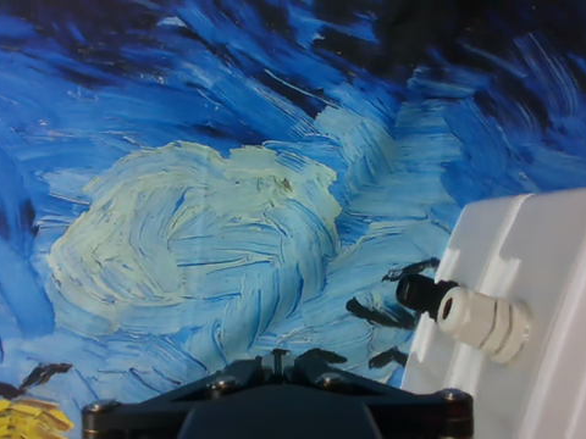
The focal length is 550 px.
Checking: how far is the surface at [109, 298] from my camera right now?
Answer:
Roughly 42.2 centimetres
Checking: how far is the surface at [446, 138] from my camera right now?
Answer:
Roughly 42.9 centimetres
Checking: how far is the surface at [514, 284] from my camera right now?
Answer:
Roughly 29.4 centimetres
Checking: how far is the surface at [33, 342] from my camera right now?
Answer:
Roughly 42.0 centimetres
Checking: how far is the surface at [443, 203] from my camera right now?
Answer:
Roughly 42.9 centimetres
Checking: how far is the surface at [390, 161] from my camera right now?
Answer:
Roughly 42.8 centimetres
